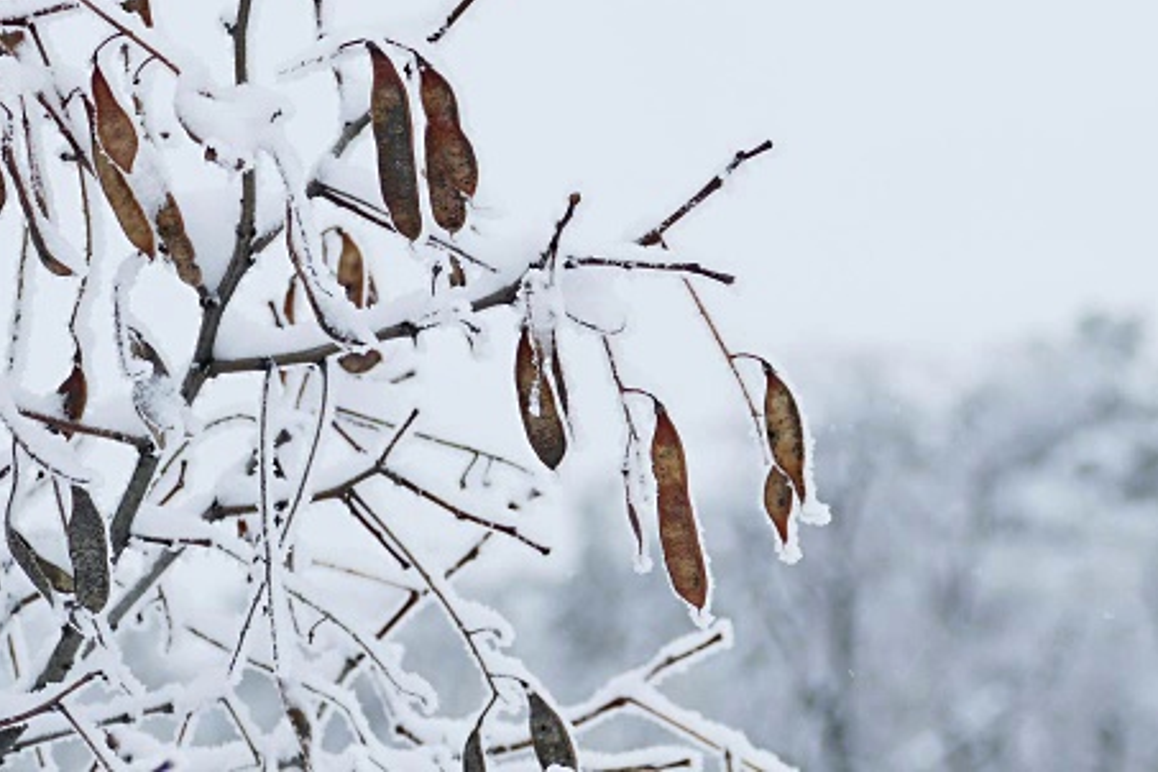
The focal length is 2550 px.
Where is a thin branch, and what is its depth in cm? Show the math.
Location: (653, 267)
Opposite edges: (563, 262), (734, 277)
Apparent size = sqrt((734 - 563)^2 + (277 - 262)^2) = 172 px
Physical size ≈ 6.6 cm
Depth = focal length * physical size / apparent size = 2550 * 6.6 / 172 = 97.8 cm
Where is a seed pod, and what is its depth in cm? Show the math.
Location: (678, 515)
Opposite edges: (660, 405), (694, 607)
Apparent size = sqrt((694 - 660)^2 + (607 - 405)^2) = 205 px
Physical size ≈ 7.8 cm
Depth = focal length * physical size / apparent size = 2550 * 7.8 / 205 = 97.0 cm
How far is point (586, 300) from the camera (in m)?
0.99
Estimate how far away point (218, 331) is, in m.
1.10
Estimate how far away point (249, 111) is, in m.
0.93
